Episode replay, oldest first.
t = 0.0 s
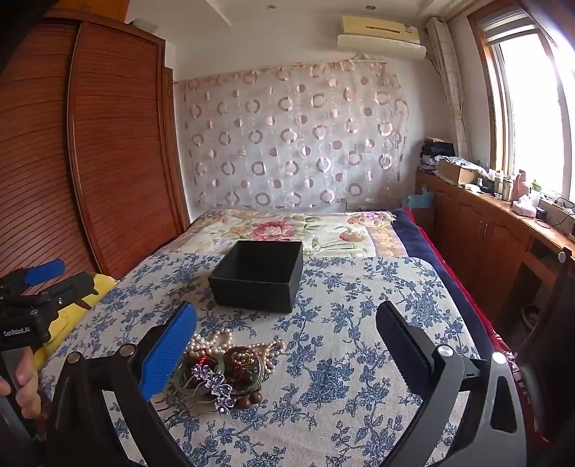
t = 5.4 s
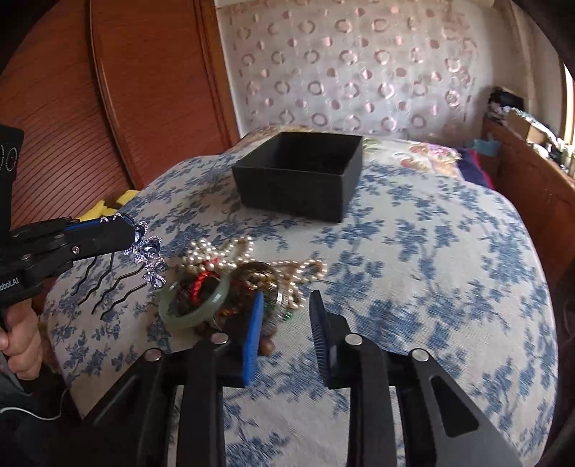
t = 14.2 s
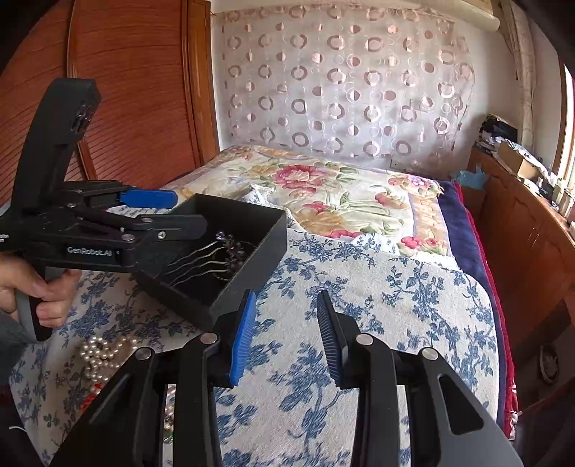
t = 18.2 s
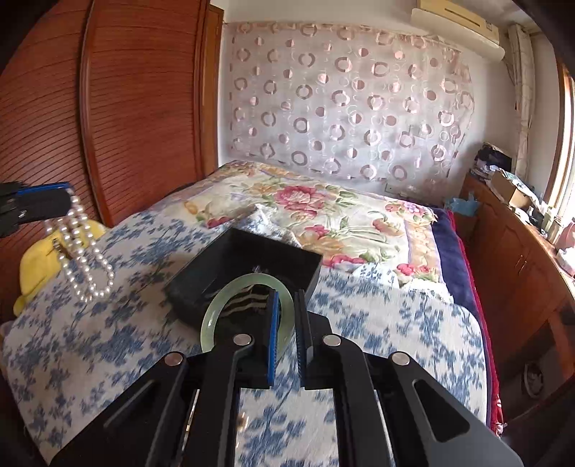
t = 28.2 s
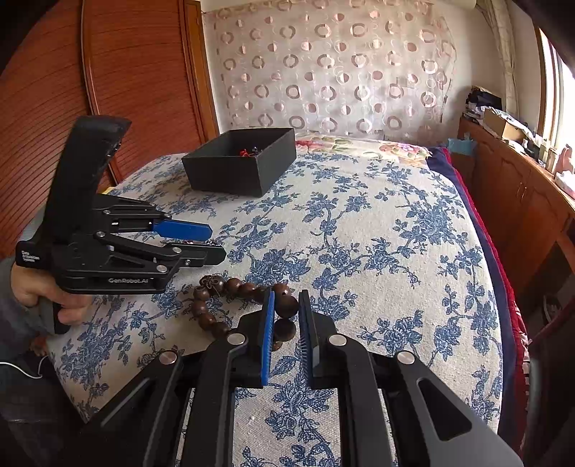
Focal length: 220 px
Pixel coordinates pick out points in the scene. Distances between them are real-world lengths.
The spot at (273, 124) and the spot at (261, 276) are 221.0 centimeters apart.
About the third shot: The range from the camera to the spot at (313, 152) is 192.4 centimeters.
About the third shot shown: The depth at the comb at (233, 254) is 23.0 centimeters.
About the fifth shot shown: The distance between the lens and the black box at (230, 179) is 27.1 centimeters.
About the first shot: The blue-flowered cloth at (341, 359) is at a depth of 23.5 centimeters.
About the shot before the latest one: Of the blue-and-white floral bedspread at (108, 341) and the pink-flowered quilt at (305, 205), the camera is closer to the blue-and-white floral bedspread.
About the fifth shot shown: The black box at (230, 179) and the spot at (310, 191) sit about 10.4 centimeters from each other.
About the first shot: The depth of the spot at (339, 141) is 189.7 centimeters.
